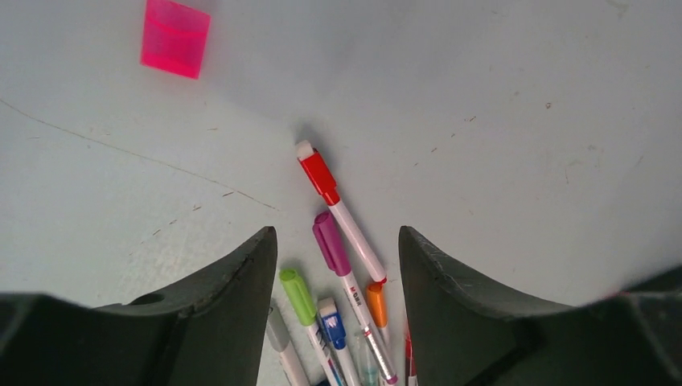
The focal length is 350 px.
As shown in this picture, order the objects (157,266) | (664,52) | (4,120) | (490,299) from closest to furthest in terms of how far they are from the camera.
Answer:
(490,299), (4,120), (157,266), (664,52)

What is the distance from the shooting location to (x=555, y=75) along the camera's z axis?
22.3cm

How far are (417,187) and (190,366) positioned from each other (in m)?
0.18

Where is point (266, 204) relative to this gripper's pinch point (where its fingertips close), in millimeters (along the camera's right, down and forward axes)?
(-43, -11, 57)

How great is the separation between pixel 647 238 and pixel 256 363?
0.35 meters

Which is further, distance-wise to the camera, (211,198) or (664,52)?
(664,52)

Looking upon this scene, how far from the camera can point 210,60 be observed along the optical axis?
174mm

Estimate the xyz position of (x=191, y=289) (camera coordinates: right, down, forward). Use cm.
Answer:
(-3.7, 2.3, 8.3)

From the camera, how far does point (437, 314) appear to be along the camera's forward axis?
89mm

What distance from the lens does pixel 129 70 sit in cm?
16.8

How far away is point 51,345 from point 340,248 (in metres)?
0.18

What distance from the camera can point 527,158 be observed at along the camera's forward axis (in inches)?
9.41

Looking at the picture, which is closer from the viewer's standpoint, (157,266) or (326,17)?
(326,17)

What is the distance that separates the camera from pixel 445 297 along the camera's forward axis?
3.23 inches

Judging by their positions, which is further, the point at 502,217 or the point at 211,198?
the point at 502,217

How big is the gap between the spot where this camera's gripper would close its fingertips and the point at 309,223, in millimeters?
70

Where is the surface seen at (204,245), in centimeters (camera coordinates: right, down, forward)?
(-8.3, 3.1, 20.6)

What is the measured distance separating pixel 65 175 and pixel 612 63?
338 millimetres

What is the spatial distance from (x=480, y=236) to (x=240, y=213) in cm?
16.9

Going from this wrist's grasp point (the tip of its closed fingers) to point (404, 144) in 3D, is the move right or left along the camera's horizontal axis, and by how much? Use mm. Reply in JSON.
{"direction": "right", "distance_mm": 41}

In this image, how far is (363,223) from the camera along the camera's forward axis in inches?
8.90

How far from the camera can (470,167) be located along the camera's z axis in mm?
231

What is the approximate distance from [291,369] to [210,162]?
0.15 meters

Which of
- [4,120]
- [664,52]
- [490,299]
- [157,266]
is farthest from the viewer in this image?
[664,52]

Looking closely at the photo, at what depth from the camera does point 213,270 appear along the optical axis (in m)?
0.10

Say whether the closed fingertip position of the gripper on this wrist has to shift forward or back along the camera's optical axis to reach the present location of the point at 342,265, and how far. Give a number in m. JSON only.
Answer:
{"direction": "forward", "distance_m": 0.069}

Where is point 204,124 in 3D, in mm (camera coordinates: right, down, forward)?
(-74, -37, 184)
